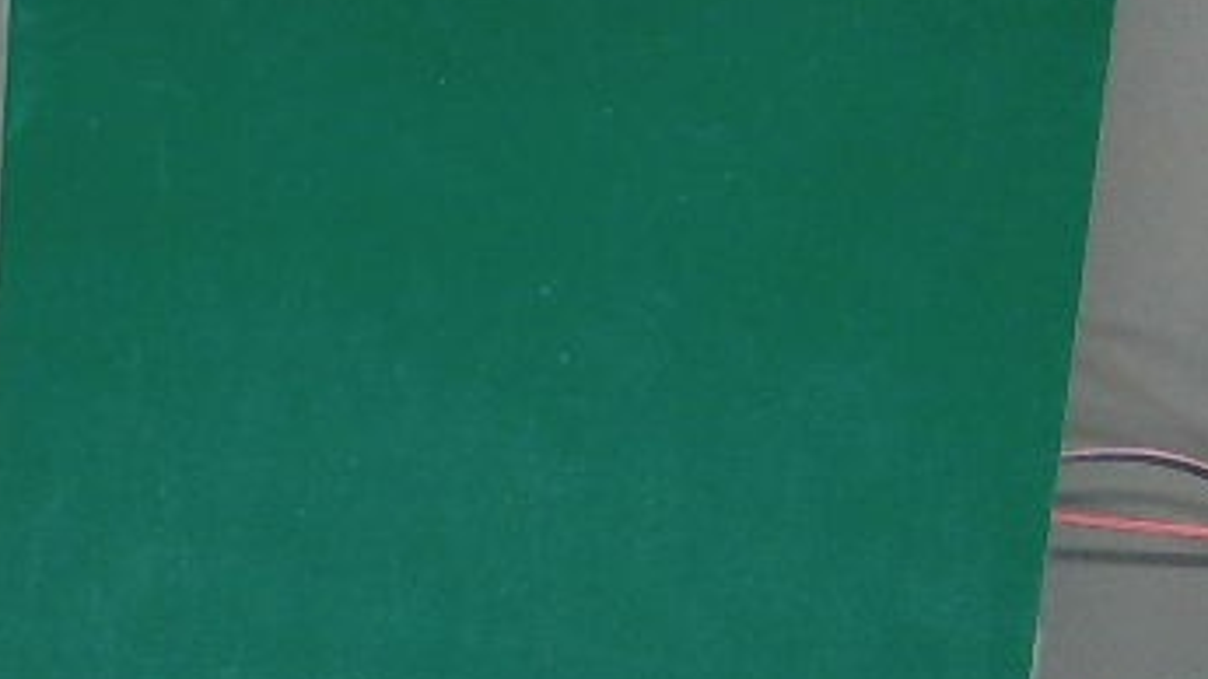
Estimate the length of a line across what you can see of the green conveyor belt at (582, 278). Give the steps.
True size ~ 14.5 cm
Endpoints: (3, 251), (1073, 302)
Size in pixels = sqrt((1073 - 3)**2 + (302 - 251)**2) = 1071 px
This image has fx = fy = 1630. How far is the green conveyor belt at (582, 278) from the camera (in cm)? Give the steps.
Depth = focal length * true size / size in pixels = 1630 * 14.5 / 1071 = 22.1 cm
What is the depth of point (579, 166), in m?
0.22
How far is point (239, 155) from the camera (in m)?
0.22
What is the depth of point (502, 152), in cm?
22.0
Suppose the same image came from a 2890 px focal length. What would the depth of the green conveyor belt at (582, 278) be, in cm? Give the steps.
Depth = focal length * true size / size in pixels = 2890 * 14.5 / 1071 = 39.1 cm
